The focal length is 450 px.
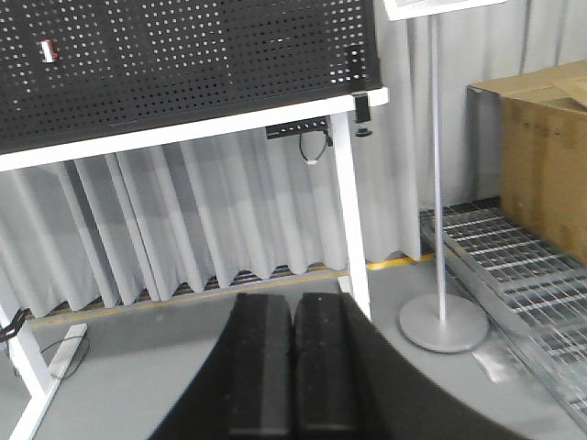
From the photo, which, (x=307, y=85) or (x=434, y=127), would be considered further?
(x=434, y=127)

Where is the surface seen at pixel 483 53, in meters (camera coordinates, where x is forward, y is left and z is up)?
(1.724, -0.719, 0.570)

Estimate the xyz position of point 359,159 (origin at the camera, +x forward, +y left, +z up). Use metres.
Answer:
(1.689, -0.251, 0.167)

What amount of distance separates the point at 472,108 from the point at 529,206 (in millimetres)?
487

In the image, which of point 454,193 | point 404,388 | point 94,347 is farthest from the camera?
point 454,193

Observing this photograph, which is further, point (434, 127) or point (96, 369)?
point (96, 369)

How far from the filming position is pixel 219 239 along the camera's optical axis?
177.7cm

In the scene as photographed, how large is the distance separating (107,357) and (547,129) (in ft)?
5.254

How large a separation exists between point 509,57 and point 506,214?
60.6 cm

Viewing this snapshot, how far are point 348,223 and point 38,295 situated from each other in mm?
1330

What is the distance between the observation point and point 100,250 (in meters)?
1.748

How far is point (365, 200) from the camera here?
69.14 inches

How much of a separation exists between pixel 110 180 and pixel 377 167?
0.974 m

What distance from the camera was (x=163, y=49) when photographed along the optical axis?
0.858 meters

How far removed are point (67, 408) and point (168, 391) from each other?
0.315 metres

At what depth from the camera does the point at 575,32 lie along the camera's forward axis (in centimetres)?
172.7

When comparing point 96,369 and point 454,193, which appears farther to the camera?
point 454,193

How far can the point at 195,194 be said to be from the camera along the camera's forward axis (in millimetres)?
1677

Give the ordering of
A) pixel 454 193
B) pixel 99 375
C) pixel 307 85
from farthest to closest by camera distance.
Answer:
pixel 454 193 > pixel 99 375 > pixel 307 85

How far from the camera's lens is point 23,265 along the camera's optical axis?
1768 mm

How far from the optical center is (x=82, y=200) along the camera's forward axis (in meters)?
1.659

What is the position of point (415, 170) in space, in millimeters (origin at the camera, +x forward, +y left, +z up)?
(1714, -461, 128)

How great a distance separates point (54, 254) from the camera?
1739 millimetres
